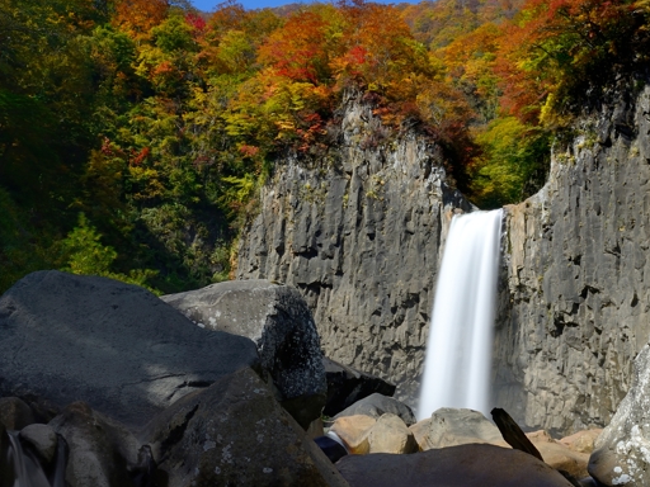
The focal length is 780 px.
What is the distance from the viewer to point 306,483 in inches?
184

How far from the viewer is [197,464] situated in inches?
187

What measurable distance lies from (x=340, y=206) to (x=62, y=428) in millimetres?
18761

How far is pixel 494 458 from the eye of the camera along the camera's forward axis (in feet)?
21.5

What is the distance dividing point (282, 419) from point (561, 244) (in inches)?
525

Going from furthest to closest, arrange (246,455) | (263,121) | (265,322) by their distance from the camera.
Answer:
(263,121) → (265,322) → (246,455)

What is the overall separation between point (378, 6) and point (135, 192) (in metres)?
10.8

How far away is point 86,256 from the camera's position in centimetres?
2192

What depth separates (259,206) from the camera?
86.8 ft

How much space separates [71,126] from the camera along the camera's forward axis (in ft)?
93.1

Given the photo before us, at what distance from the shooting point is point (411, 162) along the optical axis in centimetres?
2293

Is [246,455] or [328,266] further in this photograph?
[328,266]

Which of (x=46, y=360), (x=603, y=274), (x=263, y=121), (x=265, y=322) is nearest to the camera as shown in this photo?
(x=46, y=360)

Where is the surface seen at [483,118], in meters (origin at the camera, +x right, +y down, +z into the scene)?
(5.90, -4.65, 29.56)

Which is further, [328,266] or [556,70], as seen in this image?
[328,266]

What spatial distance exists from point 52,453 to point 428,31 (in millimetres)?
42161

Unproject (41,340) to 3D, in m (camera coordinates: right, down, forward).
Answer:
(-2.95, 1.01, 7.92)

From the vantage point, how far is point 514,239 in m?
18.6

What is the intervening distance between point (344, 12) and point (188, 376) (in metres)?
20.4

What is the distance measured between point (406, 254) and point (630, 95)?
7.89 m

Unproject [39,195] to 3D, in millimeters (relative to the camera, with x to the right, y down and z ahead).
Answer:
(-9881, -1632, 26718)

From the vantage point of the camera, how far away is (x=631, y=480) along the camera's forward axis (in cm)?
743

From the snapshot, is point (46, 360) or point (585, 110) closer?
point (46, 360)
